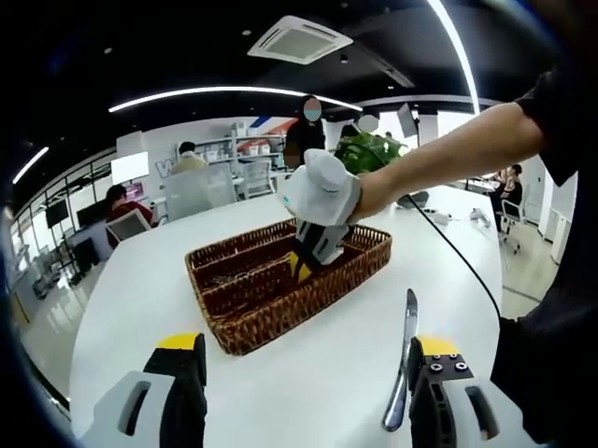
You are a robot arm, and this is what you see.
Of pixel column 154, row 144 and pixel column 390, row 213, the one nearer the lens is pixel column 390, row 213.
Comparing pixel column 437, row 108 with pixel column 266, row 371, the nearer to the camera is pixel column 266, row 371.
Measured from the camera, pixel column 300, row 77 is 284 cm away.
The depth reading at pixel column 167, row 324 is 23 cm.
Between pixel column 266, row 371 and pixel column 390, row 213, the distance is 67 cm.
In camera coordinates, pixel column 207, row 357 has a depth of 19 cm.
